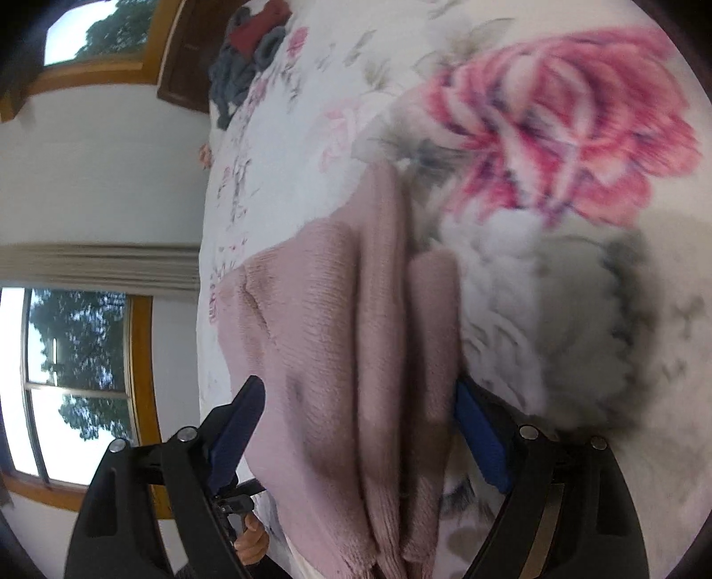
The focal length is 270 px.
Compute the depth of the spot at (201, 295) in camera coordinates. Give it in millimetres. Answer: The camera is 1008 mm from the spot at (201, 295).
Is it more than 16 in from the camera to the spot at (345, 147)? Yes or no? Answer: no
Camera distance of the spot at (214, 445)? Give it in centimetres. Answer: 6.7 cm.
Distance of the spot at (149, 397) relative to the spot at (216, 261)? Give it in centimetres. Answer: Looks like 125.5 cm.
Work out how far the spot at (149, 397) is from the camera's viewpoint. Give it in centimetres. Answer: It's 131.1 cm away.
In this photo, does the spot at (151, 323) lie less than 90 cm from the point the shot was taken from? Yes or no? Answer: no
